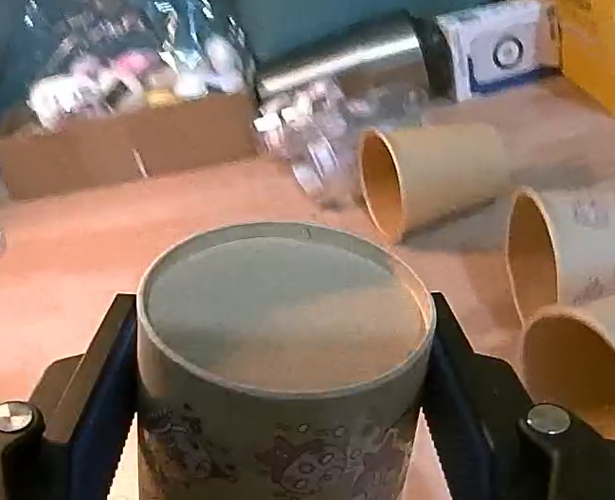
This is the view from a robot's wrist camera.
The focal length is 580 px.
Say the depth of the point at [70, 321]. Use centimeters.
35.2 cm
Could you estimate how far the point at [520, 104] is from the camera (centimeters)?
48.7 cm
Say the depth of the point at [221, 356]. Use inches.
3.7 in
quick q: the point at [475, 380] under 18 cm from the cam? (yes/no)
yes
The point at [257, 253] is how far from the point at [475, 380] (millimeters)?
49 mm
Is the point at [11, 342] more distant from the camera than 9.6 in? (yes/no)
yes
